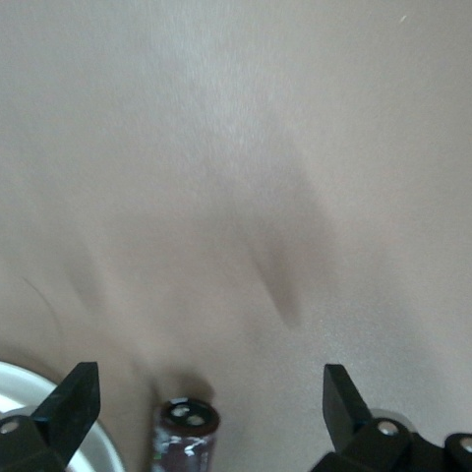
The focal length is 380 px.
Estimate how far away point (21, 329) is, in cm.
18.9
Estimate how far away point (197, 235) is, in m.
0.18
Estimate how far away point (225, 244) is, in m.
0.18
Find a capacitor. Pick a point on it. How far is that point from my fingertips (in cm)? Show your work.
Where the fingertips would meet: pixel (211, 384), depth: about 16.4 cm
Capacitor: pixel (185, 422), depth: about 17.2 cm
Forward = object depth - fingertip depth = 17.2 - 16.4 = 0.8 cm
Right of the fingertips: about -1.2 cm
Down from the fingertips: about 2.0 cm
Total distance = sqrt(forward^2 + right^2 + down^2) = sqrt(0.8^2 + (-1.2)^2 + 2.0^2) = 2.5 cm
